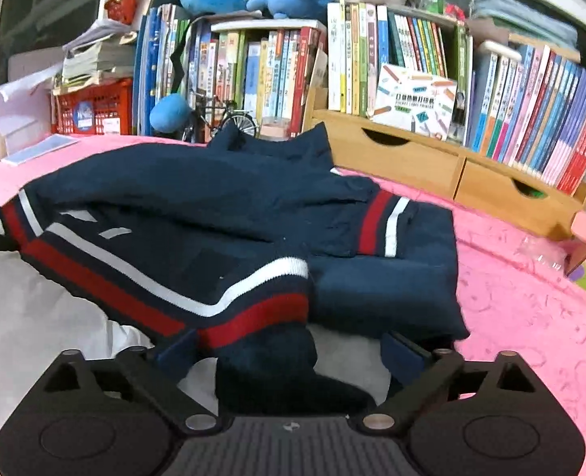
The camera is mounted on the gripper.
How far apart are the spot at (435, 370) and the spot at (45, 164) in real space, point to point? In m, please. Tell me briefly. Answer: From the spot at (435, 370) to the spot at (45, 164) it is 0.646 m.
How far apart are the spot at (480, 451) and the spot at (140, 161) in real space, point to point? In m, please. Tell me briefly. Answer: From the spot at (480, 451) to the spot at (140, 161) it is 0.372 m.
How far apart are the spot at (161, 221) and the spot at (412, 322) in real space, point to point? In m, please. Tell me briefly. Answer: From the spot at (161, 221) to the spot at (412, 322) it is 0.212 m.
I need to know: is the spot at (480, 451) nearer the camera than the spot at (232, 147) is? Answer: yep
